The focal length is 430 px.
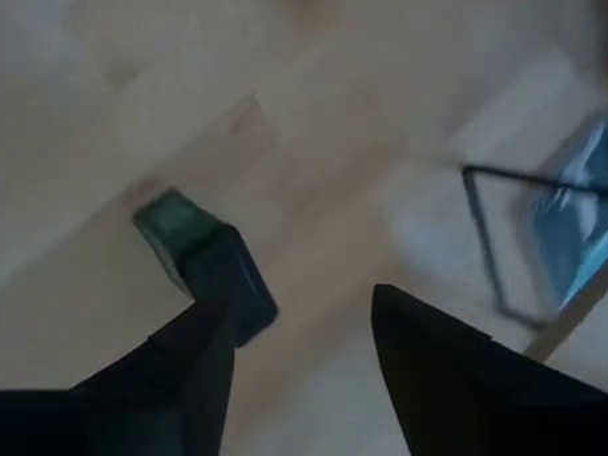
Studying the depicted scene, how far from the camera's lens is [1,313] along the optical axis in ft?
0.688

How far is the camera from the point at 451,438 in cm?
7.2

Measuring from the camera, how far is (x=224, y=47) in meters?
0.238

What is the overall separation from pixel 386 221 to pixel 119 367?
30.5 cm

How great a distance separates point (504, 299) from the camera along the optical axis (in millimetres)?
488

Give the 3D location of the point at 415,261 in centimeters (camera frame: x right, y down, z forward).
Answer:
(9.6, 2.9, 38.5)

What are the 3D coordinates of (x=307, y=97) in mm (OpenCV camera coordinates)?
(2, -83, 277)

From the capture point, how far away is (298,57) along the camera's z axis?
0.266 metres

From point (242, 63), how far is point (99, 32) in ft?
0.259

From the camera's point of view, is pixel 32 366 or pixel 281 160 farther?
pixel 281 160

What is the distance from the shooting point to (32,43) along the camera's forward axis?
18.6 cm

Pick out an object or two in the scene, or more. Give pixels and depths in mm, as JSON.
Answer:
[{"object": "box", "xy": [201, 259], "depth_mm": 177}]

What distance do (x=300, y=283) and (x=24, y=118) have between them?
20.3cm

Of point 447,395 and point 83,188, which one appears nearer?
point 447,395

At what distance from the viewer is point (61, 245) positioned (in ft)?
0.713

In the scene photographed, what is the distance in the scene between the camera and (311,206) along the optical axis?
30.5cm

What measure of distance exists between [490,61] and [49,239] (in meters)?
0.351

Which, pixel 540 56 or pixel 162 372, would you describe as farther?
pixel 540 56
